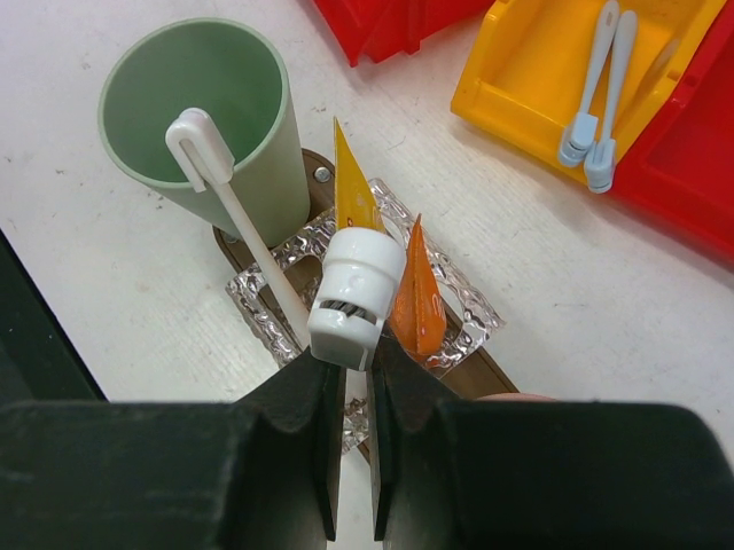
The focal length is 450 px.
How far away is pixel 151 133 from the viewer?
0.230m

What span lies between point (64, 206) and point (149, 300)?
0.117 m

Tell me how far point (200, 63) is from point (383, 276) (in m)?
0.201

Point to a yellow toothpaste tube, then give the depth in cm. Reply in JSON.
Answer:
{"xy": [350, 195], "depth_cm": 17.0}

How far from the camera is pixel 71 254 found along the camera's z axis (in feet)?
1.180

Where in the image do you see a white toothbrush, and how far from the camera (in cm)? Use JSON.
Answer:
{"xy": [247, 229], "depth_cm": 19.8}

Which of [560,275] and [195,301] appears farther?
[195,301]

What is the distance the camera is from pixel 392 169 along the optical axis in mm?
352

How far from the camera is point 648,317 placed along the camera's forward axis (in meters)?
0.307

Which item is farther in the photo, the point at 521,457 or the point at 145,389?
the point at 145,389

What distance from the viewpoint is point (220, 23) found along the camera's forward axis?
209 millimetres

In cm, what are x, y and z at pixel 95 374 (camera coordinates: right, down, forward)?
(-20.0, 7.5, 33.3)

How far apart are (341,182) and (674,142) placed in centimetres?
30.0

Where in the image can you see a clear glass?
(459, 300)

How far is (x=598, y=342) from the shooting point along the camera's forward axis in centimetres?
30.6

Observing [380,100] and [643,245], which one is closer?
[643,245]

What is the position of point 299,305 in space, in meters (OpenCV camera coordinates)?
(-0.032, 0.016, 0.225)

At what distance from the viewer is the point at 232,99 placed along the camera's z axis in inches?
9.91

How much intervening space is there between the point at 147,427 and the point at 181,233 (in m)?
0.350

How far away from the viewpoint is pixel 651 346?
0.990ft
